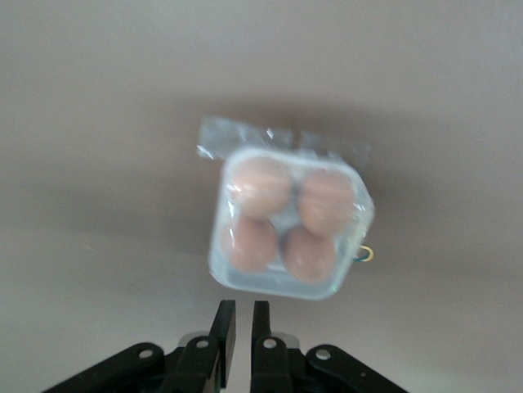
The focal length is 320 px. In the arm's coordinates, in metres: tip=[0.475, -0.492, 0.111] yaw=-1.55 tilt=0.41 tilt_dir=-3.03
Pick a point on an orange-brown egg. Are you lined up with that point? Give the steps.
Orange-brown egg: at (249, 241)
Where the gripper would land: (245, 245)
Gap right in the picture ≈ 0.003 m
Gap up in the picture ≈ 0.001 m
Picture right, in the arm's axes = (cos(yaw), sin(yaw)) = (cos(-1.55), sin(-1.55)) = (0.021, -1.000)
Picture up, in the arm's axes = (-sin(yaw), cos(yaw)) = (1.000, 0.021)
Move = gap right * picture right + gap up * picture up = 0.003 * (0.021, -1.000) + 0.001 * (1.000, 0.021) = (0.001, -0.003) m
Target = tip + move = (0.475, -0.492) + (0.001, -0.003) = (0.476, -0.495) m
Distance to move = sqrt(0.001^2 + (-0.003)^2) = 0.003 m
Lined up (within 0.02 m)? 0.003 < 0.02, so yes
